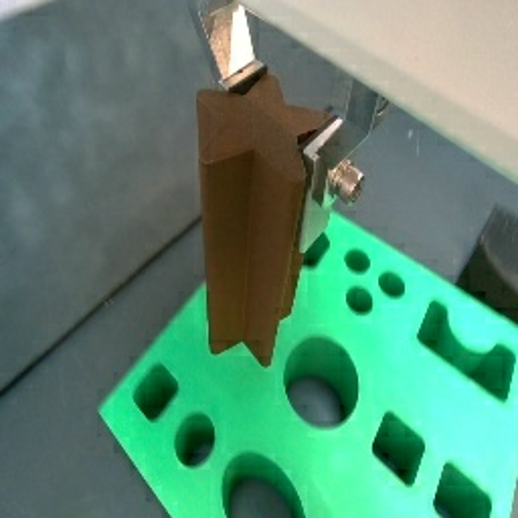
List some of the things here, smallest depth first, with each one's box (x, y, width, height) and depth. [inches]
- green board with holes: [101, 214, 417, 304], 8.6 in
- black plastic part: [457, 206, 61, 118], 10.2 in

